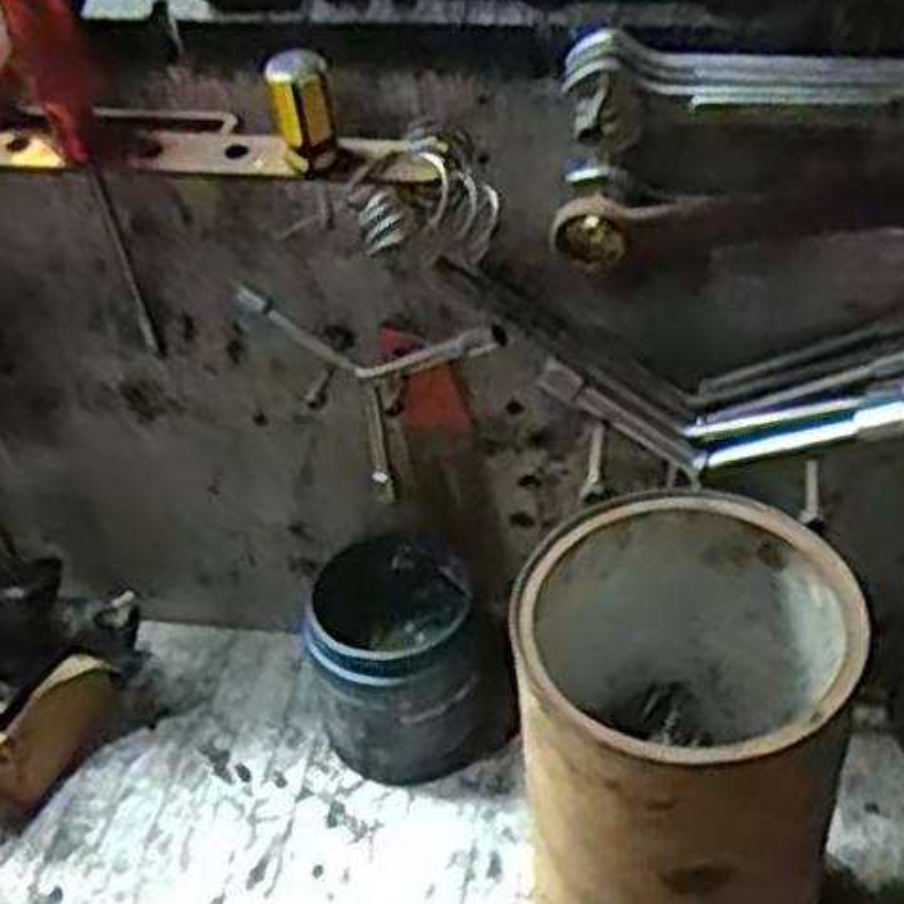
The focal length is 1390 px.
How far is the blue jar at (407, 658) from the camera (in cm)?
74.0
